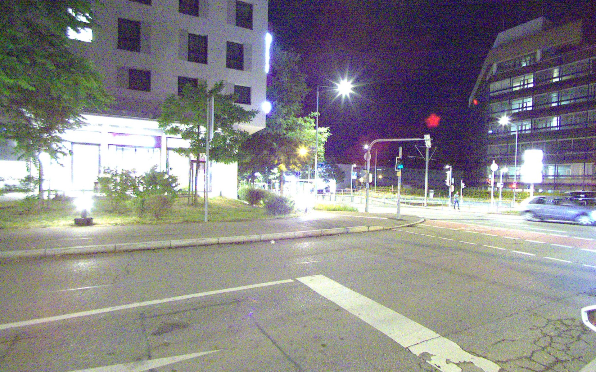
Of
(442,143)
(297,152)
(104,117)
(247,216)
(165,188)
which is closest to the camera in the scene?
(247,216)

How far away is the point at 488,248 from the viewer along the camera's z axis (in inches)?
297

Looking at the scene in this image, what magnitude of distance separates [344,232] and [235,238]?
3.56 meters

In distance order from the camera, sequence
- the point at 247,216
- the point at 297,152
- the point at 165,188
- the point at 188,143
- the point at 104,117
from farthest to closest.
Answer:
the point at 297,152 > the point at 104,117 > the point at 188,143 > the point at 165,188 > the point at 247,216

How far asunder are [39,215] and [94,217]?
57.0 inches

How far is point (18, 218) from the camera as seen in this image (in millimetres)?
8163

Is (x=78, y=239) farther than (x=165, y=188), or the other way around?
(x=165, y=188)

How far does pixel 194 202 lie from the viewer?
46.1 ft

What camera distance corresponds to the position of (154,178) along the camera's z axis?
1117cm

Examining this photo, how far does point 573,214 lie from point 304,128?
80.9 feet

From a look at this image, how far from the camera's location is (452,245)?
785 cm

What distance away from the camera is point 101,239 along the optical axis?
21.5 ft

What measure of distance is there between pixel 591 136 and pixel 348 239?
57.6 meters

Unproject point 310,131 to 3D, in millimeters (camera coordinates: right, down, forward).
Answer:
(1163, -5920, 33122)

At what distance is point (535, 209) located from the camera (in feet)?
55.3

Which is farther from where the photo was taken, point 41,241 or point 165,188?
point 165,188

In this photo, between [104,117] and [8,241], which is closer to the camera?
[8,241]

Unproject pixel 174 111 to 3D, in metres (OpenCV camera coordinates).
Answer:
(-6.01, -3.54, 14.60)

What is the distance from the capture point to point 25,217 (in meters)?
8.42

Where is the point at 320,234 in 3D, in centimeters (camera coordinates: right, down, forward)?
(59, 130, 898)

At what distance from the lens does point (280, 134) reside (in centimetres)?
3142

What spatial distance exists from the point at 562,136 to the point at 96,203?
62457mm

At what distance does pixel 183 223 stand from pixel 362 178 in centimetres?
1608
